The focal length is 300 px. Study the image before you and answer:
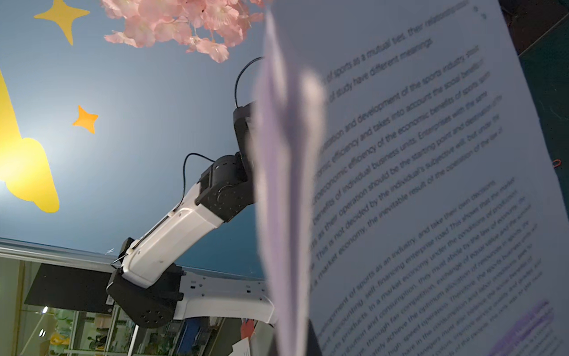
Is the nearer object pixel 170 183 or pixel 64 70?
pixel 64 70

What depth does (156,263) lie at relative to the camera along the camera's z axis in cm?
46.6

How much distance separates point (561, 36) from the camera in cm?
37.3

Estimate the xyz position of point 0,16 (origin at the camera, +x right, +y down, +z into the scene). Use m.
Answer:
(-0.555, -0.294, 0.582)

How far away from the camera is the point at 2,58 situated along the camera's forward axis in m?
0.615

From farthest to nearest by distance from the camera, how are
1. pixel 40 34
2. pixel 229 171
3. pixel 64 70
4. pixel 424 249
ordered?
pixel 64 70
pixel 40 34
pixel 229 171
pixel 424 249

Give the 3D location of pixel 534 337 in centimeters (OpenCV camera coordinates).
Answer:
(13.3, 7.9, 16.0)

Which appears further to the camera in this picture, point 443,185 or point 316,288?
point 443,185

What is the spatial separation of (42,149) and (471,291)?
88.2cm

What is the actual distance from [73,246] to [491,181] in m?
1.006

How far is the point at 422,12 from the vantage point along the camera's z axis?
11.9 centimetres

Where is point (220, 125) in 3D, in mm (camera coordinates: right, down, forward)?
(-162, -127, 768)

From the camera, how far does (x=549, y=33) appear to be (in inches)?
15.23

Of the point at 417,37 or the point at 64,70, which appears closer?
the point at 417,37

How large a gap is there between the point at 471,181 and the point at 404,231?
43 millimetres

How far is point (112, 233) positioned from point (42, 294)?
29.5cm

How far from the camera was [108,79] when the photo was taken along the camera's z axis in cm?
67.0

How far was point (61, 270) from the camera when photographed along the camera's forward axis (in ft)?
2.985

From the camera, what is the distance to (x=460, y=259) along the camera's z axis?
13.7 cm

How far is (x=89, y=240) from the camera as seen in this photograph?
85.4 cm

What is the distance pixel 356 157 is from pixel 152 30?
32.2 centimetres

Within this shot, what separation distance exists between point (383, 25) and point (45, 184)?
35.70 inches

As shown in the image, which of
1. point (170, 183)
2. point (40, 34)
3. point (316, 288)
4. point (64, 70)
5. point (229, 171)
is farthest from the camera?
point (170, 183)
